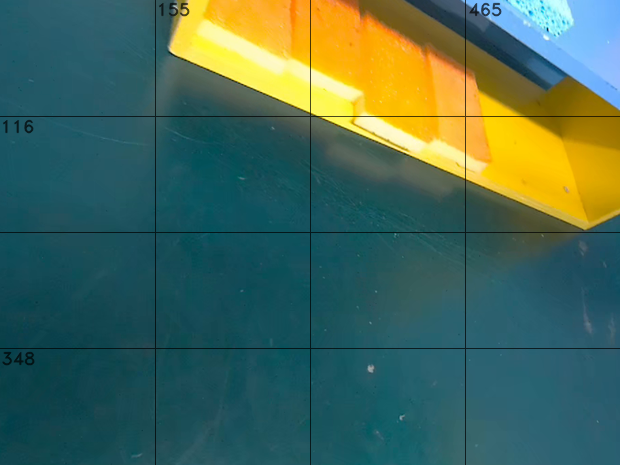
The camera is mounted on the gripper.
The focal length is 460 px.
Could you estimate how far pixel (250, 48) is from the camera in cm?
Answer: 31.3
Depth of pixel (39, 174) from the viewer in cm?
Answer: 24.0
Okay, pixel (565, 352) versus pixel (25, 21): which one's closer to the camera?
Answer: pixel (25, 21)
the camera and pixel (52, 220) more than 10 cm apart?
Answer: yes
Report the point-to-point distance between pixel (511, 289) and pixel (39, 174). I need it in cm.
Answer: 37.5
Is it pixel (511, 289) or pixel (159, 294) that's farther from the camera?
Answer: pixel (511, 289)
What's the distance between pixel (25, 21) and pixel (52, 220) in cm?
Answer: 11.9
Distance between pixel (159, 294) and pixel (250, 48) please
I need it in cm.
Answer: 16.6
